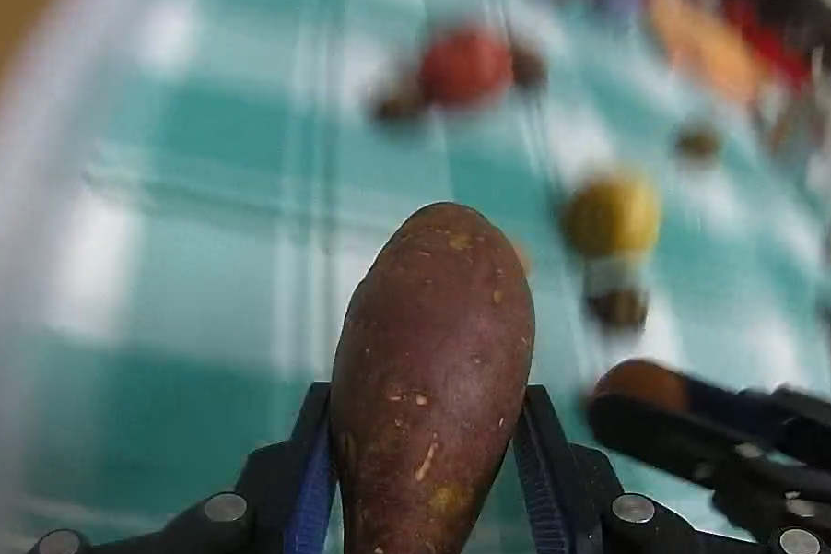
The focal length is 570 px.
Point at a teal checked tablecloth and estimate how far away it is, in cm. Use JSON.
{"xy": [211, 233], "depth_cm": 25.9}
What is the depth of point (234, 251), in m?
0.261
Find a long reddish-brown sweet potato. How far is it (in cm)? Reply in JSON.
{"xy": [432, 408], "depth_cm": 9.4}
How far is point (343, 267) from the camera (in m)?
0.282
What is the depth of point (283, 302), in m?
0.257
